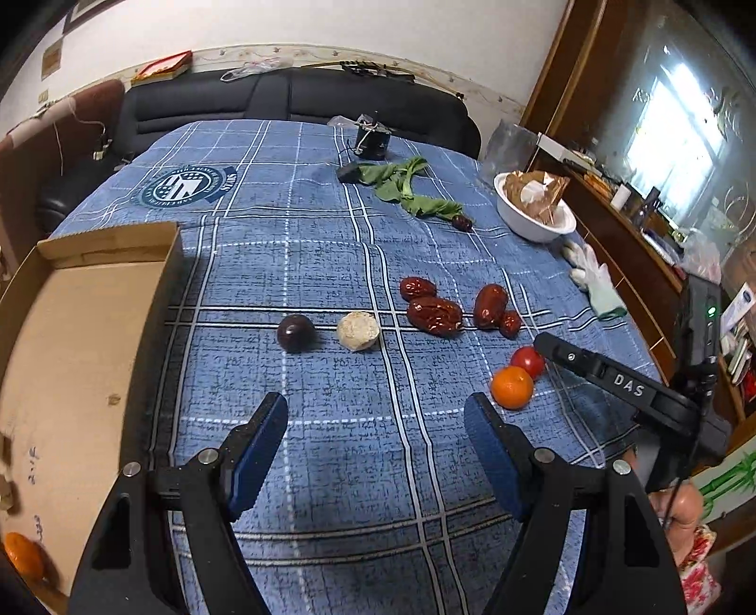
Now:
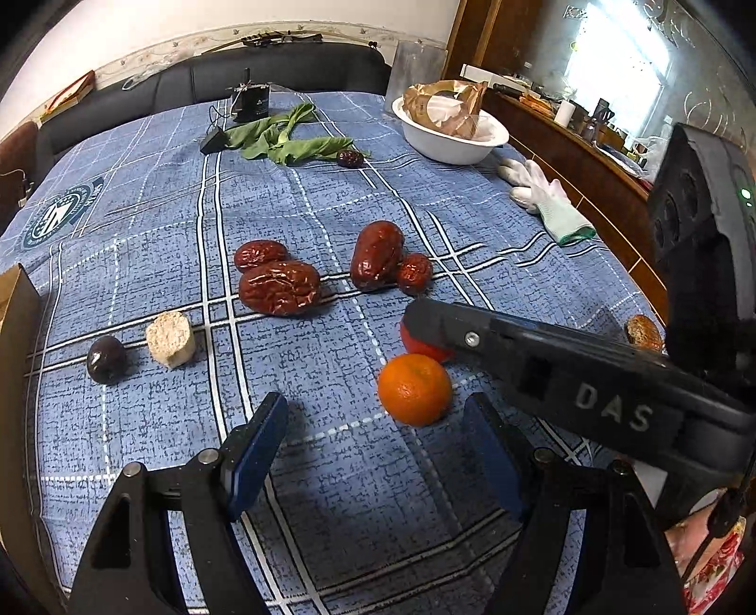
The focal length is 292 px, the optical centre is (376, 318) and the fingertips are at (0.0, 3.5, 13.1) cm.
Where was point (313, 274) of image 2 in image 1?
[460, 311]
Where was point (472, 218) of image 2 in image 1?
[543, 290]
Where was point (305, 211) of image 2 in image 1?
[437, 260]
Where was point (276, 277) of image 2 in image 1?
[439, 307]
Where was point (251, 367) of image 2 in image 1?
[414, 362]
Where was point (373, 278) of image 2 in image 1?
[490, 321]
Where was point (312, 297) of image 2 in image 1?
[457, 325]
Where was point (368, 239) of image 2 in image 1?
[488, 294]
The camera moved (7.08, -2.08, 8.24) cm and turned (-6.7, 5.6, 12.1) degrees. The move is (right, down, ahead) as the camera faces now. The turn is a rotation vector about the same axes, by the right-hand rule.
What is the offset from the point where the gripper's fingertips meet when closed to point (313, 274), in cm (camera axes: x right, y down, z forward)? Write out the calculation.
In image 1: (460, 311)
Lens distortion: small
Corrected for the turn = (460, 311) rotated by (6.7, -5.6, -12.1) degrees = (424, 263)
Shift in x = 424 − 313 = 111 px
Pixels from centre = 424 − 376 = 48 px
Depth = (focal length × move right − pixels from centre × move ahead) ÷ shift = (292 × 7.08 − 48 × 8.24) ÷ 111 = (2067.36 − 395.52) ÷ 111 = 1671.84 ÷ 111 = 15.1 cm
Right of the camera ≈ -3.4 cm
Down from the camera ≈ -2.3 cm
From the fingertips = (right, down, depth) − fingertips = (-3.4, -2.3, 15.1) − (0.0, 3.5, 13.1) = (-3.4, -5.8, 2.0) cm
Between the fingers? no
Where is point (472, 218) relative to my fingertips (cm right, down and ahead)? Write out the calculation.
In image 1: (543, 290)
Lens distortion: too large to triangulate
Depth ≈ 23.7 cm
Right of the camera ≈ 8.4 cm
Down from the camera ≈ -8.8 cm
From the fingertips = (right, down, depth) − fingertips = (8.4, -8.8, 23.7) − (0.0, 3.5, 13.1) = (8.4, -12.3, 10.6) cm
Between the fingers? no
